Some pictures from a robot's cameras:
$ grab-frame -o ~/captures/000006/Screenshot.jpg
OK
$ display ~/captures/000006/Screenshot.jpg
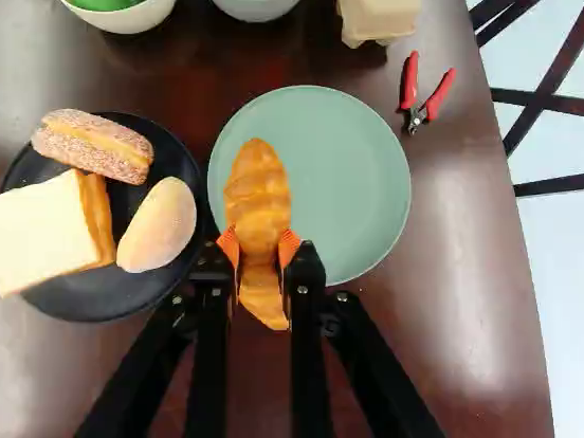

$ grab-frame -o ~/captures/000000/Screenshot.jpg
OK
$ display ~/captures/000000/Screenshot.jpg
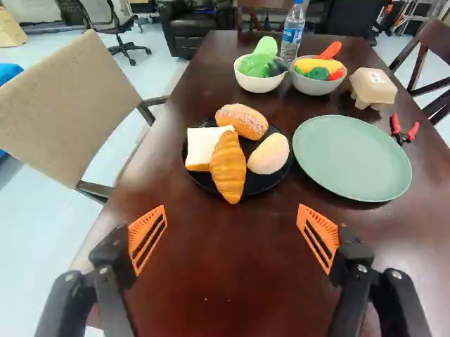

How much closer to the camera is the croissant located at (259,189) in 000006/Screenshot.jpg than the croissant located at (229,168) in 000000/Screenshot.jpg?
126 mm.
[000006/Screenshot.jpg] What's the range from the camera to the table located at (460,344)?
About 315 mm.
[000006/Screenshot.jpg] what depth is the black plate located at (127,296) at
About 300 mm.
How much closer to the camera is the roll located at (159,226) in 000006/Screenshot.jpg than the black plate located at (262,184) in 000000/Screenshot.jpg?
78 mm.
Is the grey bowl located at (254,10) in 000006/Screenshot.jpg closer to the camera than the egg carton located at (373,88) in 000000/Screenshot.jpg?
Yes.
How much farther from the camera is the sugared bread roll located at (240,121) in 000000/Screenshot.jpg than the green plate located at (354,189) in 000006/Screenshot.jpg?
63 mm.
